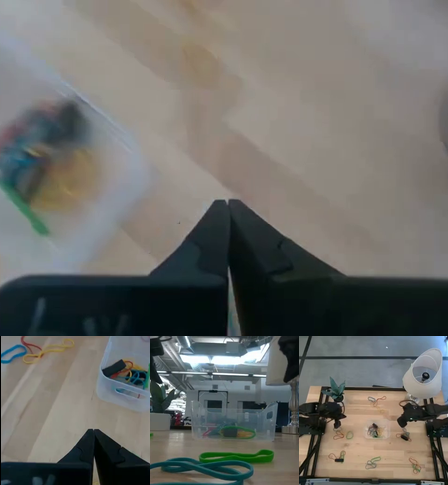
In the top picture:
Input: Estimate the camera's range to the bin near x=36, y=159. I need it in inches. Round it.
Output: 11
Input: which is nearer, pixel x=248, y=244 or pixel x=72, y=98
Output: pixel x=248, y=244
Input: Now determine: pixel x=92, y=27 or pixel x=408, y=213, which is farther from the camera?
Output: pixel x=92, y=27
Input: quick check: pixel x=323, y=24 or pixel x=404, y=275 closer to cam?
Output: pixel x=404, y=275
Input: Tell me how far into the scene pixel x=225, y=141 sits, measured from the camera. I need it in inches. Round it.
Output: 11
